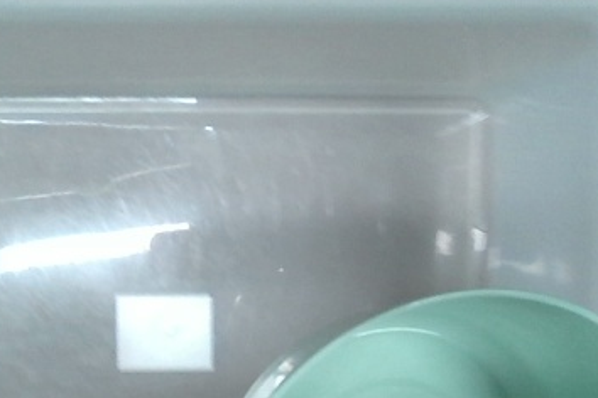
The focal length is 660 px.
the white label at <164, 329> width, estimated	4.5 centimeters
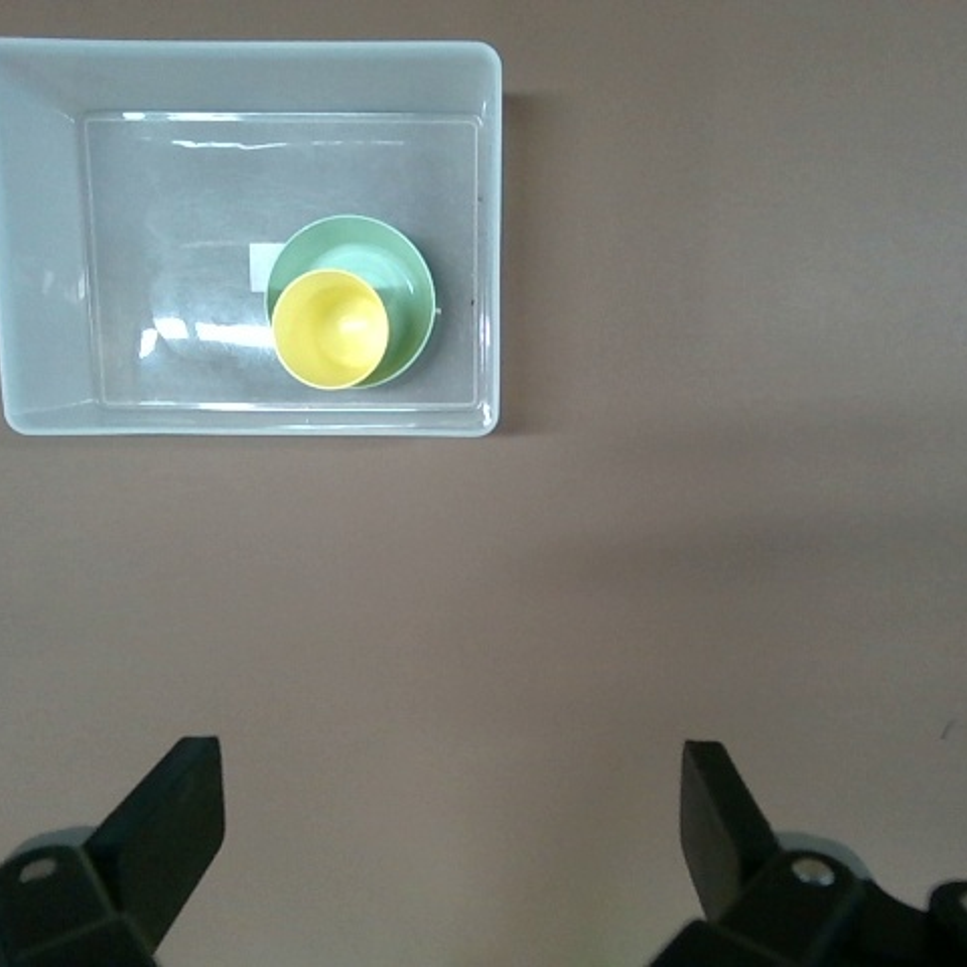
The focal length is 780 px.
the yellow cup at <327, 317> width, estimated	7.4 centimeters
